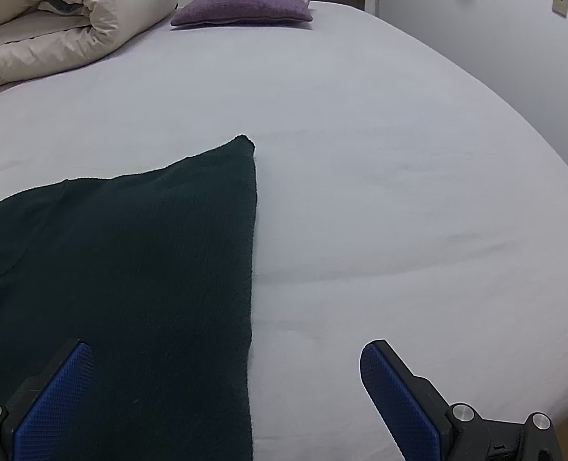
The range from the camera to the spot at pixel x=362, y=204 is 271 mm.
The estimated depth of the spot at pixel x=469, y=430 from the camera is 66 mm.
From where the picture was taken, the spot at pixel x=365, y=414 is about 157 mm away.
Looking through the camera, the spot at pixel x=245, y=438 is about 136 mm away.
